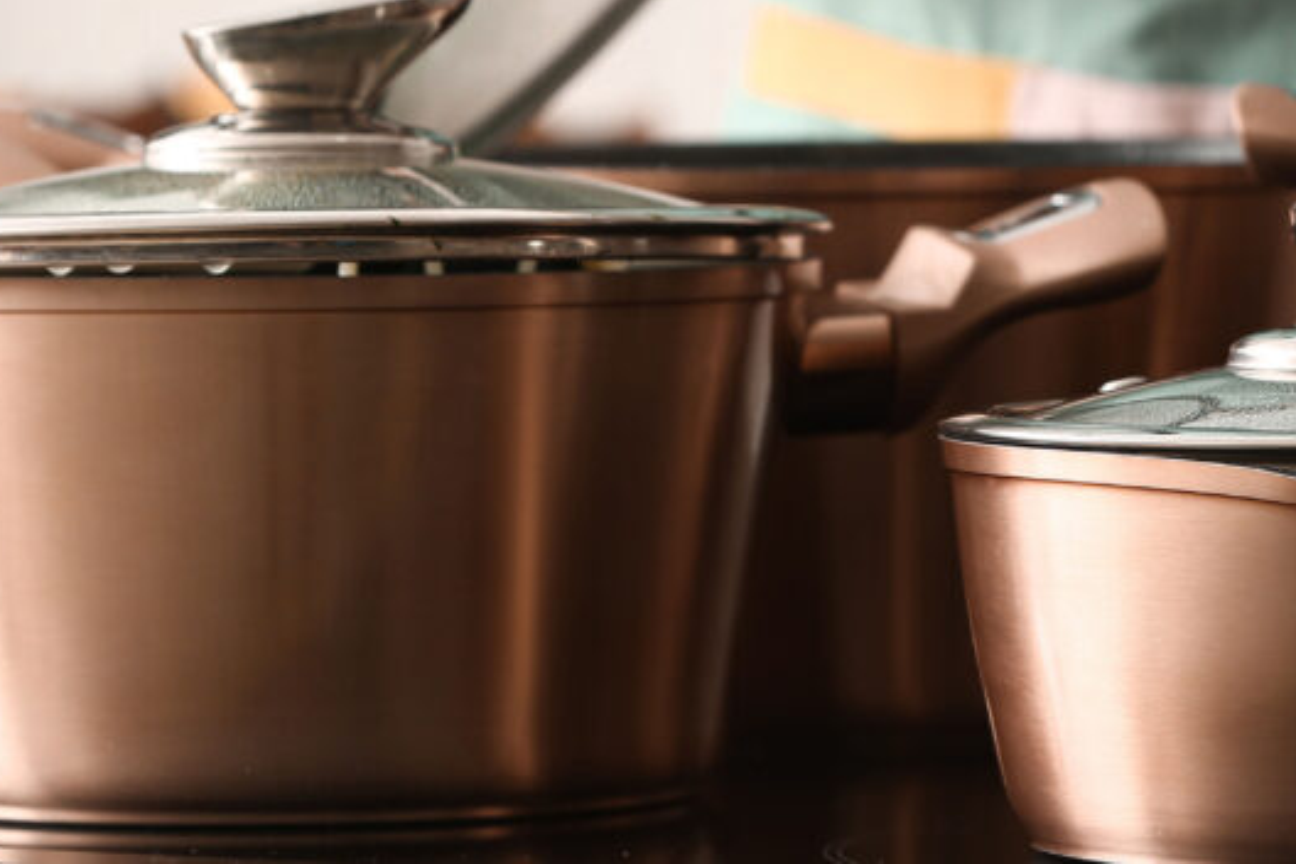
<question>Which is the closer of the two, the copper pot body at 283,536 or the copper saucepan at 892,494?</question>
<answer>the copper pot body</answer>
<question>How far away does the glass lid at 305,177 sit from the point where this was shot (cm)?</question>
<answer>approx. 101.5 centimeters</answer>
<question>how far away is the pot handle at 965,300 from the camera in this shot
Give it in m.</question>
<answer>approx. 1.092 meters</answer>
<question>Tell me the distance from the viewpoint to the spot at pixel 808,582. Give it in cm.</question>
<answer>approx. 115.5 centimeters</answer>
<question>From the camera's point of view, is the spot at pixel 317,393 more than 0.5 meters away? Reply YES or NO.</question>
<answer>YES</answer>
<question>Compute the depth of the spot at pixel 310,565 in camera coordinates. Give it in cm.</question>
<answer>approx. 99.1 centimeters</answer>
